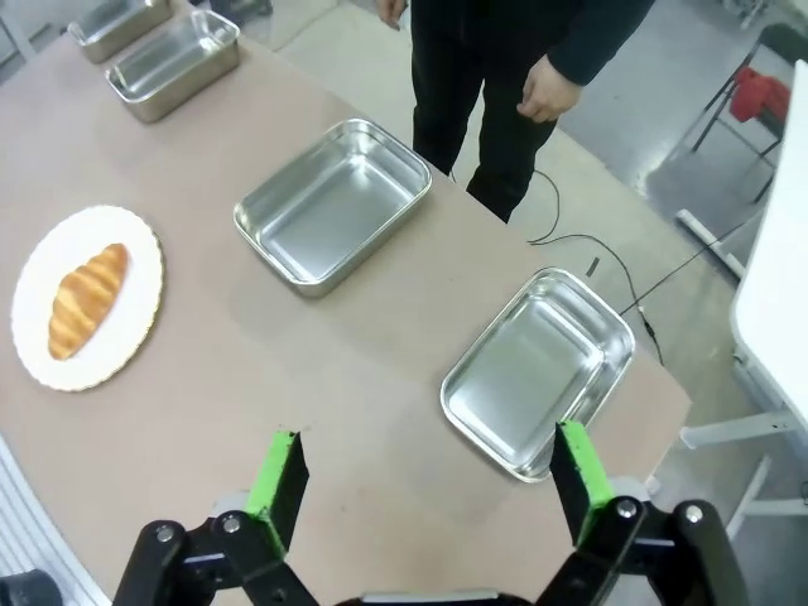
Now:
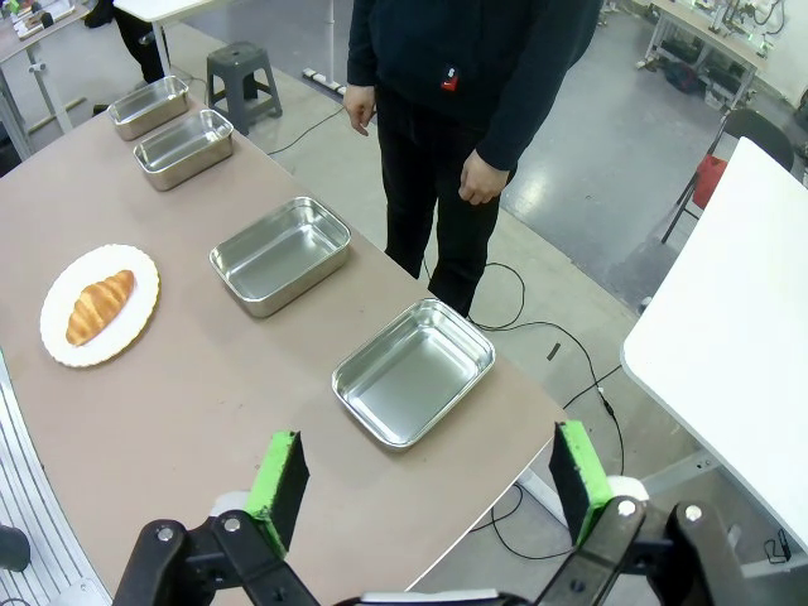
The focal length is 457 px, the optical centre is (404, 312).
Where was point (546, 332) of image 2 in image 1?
[583, 246]
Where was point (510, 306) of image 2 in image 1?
[545, 216]
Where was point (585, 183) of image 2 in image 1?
[611, 82]
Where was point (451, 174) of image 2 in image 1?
[508, 84]
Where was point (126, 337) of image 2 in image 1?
[130, 344]
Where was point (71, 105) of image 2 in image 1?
[35, 34]
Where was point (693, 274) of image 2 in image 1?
[785, 219]
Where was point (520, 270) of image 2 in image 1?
[553, 176]
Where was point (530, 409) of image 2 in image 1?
[658, 398]
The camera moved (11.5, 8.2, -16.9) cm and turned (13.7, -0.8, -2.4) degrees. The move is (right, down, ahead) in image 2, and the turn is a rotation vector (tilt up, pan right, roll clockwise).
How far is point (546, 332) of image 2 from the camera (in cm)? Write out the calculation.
Match in image 1: (583, 246)
Lens distortion: too large to triangulate
Depth by eye ≈ 169.7 cm
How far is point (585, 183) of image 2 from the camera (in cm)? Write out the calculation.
Match in image 1: (611, 82)
Lens distortion: too large to triangulate
Depth by eye ≈ 221.9 cm
